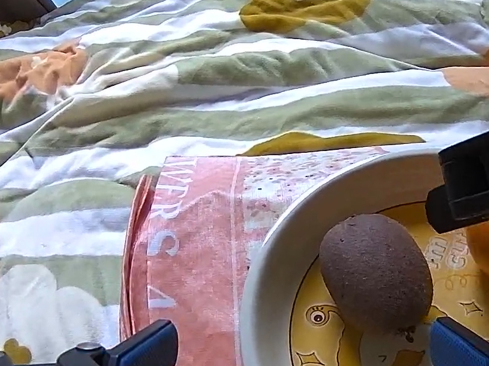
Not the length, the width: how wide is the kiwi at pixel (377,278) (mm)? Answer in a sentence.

It measures about 46 mm.

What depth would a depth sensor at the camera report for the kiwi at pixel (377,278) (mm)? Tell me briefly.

About 191 mm from the camera.

